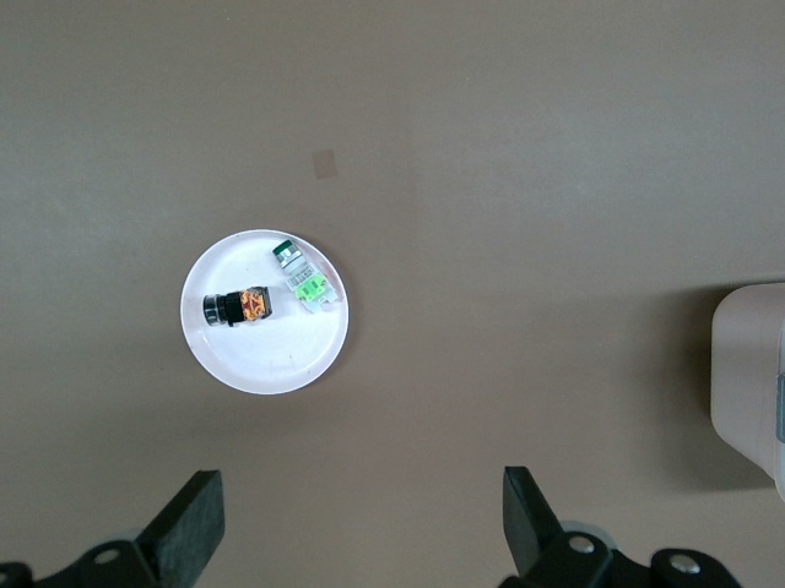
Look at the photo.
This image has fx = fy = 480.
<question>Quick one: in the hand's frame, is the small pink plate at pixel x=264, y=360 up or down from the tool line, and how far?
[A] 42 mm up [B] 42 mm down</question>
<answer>[B]</answer>
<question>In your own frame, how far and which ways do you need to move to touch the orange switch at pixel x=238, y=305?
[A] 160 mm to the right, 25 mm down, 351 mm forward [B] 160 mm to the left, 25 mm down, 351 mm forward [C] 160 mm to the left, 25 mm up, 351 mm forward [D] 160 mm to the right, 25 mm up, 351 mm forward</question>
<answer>[C]</answer>
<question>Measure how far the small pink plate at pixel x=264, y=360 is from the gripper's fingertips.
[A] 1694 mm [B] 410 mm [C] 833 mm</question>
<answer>[B]</answer>
